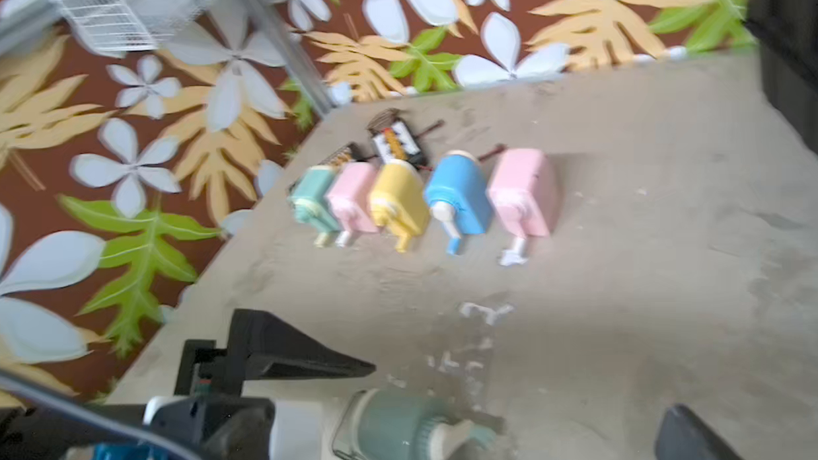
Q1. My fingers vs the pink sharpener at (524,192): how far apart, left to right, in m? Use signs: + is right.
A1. +0.062

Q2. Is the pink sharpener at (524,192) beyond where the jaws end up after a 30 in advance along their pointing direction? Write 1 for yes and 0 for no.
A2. 0

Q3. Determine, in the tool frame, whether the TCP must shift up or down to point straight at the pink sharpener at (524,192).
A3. down

